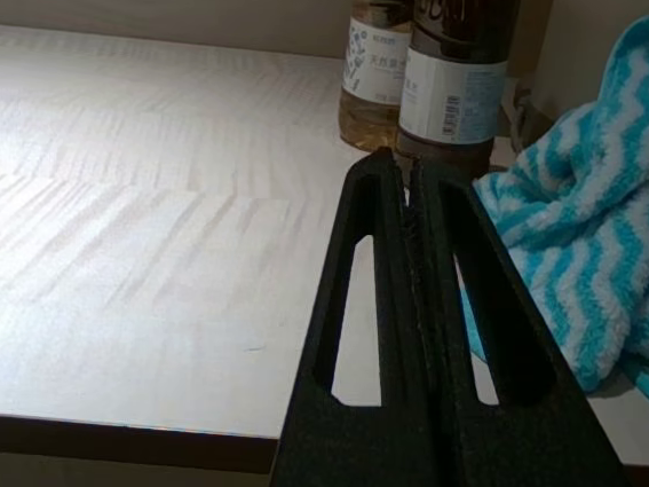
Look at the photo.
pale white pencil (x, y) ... No pale white pencil in this image
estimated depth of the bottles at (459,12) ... 0.430 m
